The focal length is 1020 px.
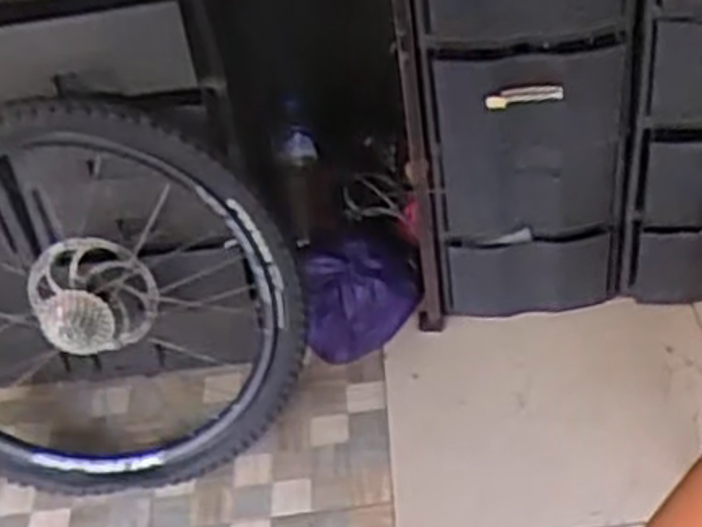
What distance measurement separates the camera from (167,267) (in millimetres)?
1657

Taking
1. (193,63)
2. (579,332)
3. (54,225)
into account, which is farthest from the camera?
(579,332)

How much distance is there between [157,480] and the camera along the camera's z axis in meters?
1.74

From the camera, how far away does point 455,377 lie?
5.929ft

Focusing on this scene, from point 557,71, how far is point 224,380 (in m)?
0.77

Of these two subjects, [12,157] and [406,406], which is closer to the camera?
[12,157]

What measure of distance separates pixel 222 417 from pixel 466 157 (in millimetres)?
585

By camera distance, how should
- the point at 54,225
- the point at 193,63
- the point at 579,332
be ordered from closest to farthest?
the point at 193,63
the point at 54,225
the point at 579,332

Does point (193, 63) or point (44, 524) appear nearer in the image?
point (193, 63)

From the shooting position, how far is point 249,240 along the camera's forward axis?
1.57 metres

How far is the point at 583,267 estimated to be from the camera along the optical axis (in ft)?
5.96

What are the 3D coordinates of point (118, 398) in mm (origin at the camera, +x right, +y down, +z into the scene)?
(-405, 240, 1863)

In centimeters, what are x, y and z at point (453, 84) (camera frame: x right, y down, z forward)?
(15.3, -26.3, 150.4)

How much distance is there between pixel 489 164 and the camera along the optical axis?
1.64 metres

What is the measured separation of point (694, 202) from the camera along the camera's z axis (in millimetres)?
1716

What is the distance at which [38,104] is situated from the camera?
147.1cm

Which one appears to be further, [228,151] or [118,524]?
[118,524]

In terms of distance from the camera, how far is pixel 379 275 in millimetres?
1878

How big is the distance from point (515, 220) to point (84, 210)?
0.70 meters

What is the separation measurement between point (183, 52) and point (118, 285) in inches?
15.35

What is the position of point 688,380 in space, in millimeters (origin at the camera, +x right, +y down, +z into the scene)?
(611, 213, 1793)

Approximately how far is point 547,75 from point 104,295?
0.77m

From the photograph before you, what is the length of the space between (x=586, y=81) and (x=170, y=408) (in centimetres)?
90.8
